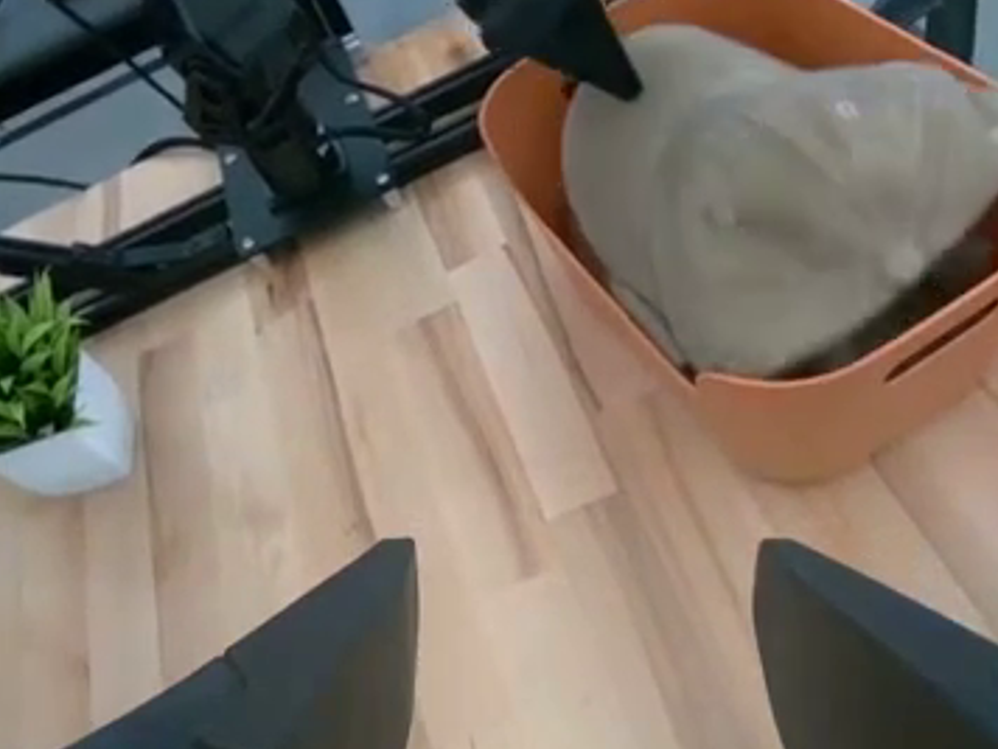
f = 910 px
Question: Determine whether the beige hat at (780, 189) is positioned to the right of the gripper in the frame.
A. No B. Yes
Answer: B

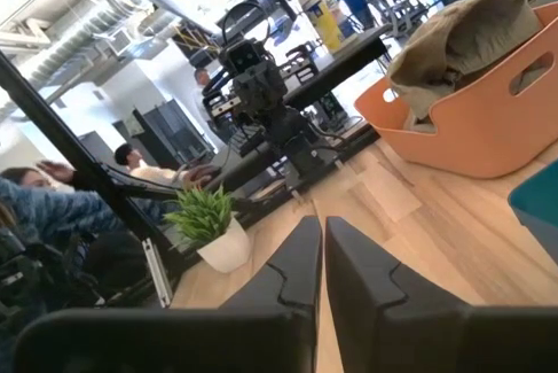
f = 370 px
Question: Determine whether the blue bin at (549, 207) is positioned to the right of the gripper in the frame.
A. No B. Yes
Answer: B

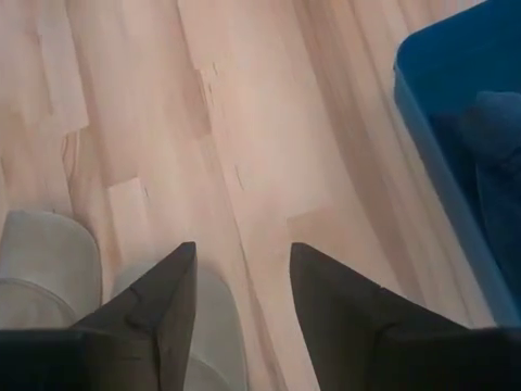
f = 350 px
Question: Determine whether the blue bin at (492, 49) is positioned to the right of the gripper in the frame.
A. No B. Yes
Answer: B

